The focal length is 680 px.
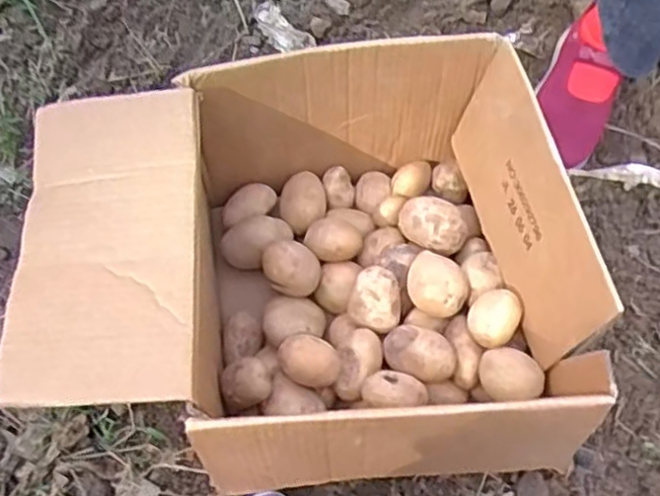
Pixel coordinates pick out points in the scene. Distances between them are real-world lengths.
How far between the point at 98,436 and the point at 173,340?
10.87 inches

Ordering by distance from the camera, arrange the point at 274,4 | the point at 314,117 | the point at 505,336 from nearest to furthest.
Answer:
the point at 505,336, the point at 314,117, the point at 274,4

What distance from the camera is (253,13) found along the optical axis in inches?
39.53

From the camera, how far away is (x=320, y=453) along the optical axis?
565 mm

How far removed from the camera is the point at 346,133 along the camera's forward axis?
30.82 inches

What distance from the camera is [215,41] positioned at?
1.035m

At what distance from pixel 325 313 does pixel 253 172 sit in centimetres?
19.0

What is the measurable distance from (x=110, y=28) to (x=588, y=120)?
0.729 m

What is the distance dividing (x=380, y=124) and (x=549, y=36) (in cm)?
34.6

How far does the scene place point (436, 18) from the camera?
0.973m

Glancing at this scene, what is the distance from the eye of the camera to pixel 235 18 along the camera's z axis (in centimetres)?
101.0

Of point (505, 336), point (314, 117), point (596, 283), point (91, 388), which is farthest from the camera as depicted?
point (314, 117)

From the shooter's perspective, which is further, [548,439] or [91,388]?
[548,439]

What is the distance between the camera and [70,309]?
0.513 metres

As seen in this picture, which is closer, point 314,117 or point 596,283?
point 596,283

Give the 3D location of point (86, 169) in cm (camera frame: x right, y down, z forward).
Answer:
(-22.4, -7.2, 62.4)

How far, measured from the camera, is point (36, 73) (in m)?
1.048

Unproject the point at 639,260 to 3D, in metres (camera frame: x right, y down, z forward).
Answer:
(0.367, 0.015, 0.806)

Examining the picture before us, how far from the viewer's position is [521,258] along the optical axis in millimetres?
672

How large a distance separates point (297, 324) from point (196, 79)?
263 millimetres

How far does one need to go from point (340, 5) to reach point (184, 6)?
243 millimetres

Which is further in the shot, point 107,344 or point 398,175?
point 398,175

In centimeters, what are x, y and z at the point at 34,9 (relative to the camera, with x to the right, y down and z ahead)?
(-45.9, -37.0, 105.9)
